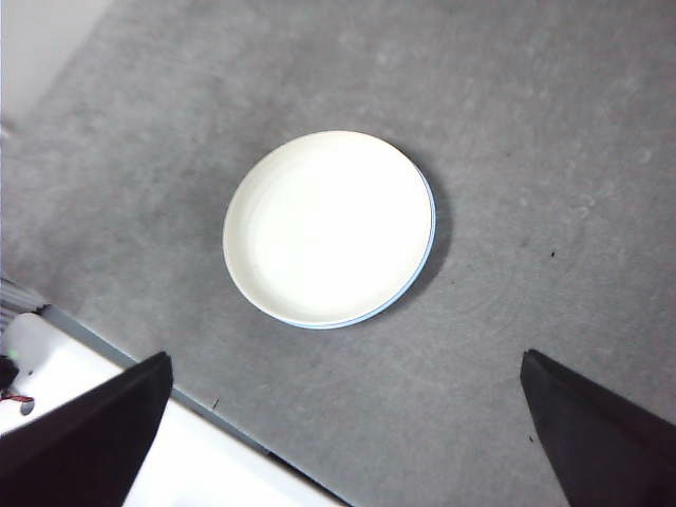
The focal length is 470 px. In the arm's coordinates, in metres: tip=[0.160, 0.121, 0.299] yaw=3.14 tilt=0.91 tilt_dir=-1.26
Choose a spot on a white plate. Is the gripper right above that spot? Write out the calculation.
White plate: at (330, 224)
Where the gripper would land: (481, 454)
Gap right in the image ≈ -0.117 m
Gap up in the image ≈ 0.210 m
Image right, in the arm's axes = (cos(yaw), sin(yaw)) = (cos(3.14), sin(3.14)) = (-1.000, 0.002)
Image up, in the arm's axes = (-sin(yaw), cos(yaw)) = (-0.002, -1.000)
Move = gap right × image right + gap up × image up = -0.117 × (-1.000, 0.002) + 0.210 × (-0.002, -1.000) = (0.117, -0.210) m
New position = tip + move = (0.160, 0.121) + (0.117, -0.210) = (0.277, -0.089) m
Distance to move = √(0.117² + (-0.210)²) = 0.240 m
Lined up (within 0.02 m)? 0.240 ≥ 0.02, so no
